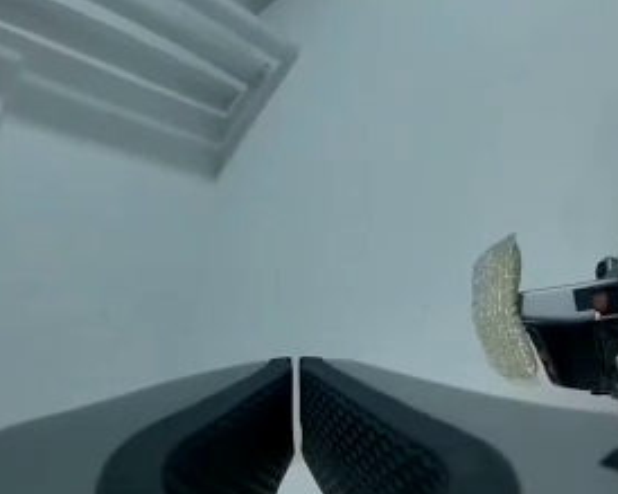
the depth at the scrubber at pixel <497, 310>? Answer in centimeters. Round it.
It's roughly 28 cm from the lens.
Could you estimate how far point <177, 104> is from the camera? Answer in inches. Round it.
It's about 56 in away.
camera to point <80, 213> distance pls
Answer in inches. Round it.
That's 44 in.
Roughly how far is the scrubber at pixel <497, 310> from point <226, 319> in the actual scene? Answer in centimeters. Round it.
Best guess: 114 cm.
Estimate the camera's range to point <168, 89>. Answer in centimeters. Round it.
Estimated at 137 cm.
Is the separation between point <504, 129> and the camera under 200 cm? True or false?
True.
